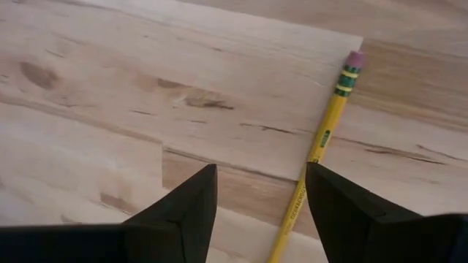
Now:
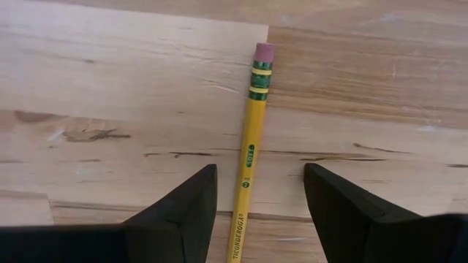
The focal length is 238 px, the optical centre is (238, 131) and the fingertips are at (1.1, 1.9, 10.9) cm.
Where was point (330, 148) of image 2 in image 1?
[394, 145]
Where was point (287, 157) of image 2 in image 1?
[354, 146]
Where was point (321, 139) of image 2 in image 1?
[388, 136]
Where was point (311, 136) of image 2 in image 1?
[379, 132]
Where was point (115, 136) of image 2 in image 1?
[222, 107]
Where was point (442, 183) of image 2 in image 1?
out of view
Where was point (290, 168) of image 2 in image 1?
[354, 155]
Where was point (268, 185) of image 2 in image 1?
[332, 165]
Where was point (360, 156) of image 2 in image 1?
[421, 157]
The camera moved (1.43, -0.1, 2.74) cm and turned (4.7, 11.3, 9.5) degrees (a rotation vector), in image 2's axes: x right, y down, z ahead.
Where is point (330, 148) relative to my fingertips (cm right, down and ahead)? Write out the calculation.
Match in image 1: (394, 145)
Lens distortion: small
Without the rotation = (394, 145) rotated by (-4.7, -11.3, -9.5) degrees = (336, 142)
Parallax in x = 336 - 330 = 6 px, too small to triangulate
Depth: about 9.3 cm
Right of the camera = (x - centre x) * depth / focal length = (330 - 238) * 9.3 / 238 = 3.6 cm
Down from the camera = (y - centre y) * depth / focal length = (148 - 131) * 9.3 / 238 = 0.7 cm
From the fingertips = (right, down, depth) - fingertips = (3.6, 0.7, 9.3) - (1.1, 1.9, 10.9) = (2.5, -1.2, -1.6) cm
If I closed now, would that point be between the fingertips? maybe
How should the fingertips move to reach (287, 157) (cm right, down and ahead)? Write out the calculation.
Match in image 1: (354, 146)
Lens distortion: small
Without the rotation = (354, 146) rotated by (-4.7, -11.3, -9.5) degrees = (303, 150)
Parallax in x = 303 - 287 = 16 px
Pixels from centre = 303 - 238 = 65 px
Depth = (focal length * move right - pixels from centre * move ahead) / parallax = (238 * 1.43 - 65 * 2.74) / 16 = (340.34 - 178.1) / 16 = 162.24 / 16 = 10.1 cm
Right of the camera = (x - centre x) * depth / focal length = (287 - 238) * 10.1 / 238 = 2.1 cm
Down from the camera = (y - centre y) * depth / focal length = (157 - 131) * 10.1 / 238 = 1.1 cm
From the fingertips = (right, down, depth) - fingertips = (2.1, 1.1, 10.1) - (1.1, 1.9, 10.9) = (1.0, -0.8, -0.8) cm
If I closed now, would that point be between the fingertips? yes
